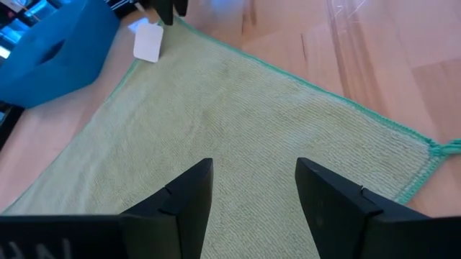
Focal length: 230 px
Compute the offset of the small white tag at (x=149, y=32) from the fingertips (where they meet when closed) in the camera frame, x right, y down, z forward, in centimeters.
[-12.9, -16.2, 22.2]
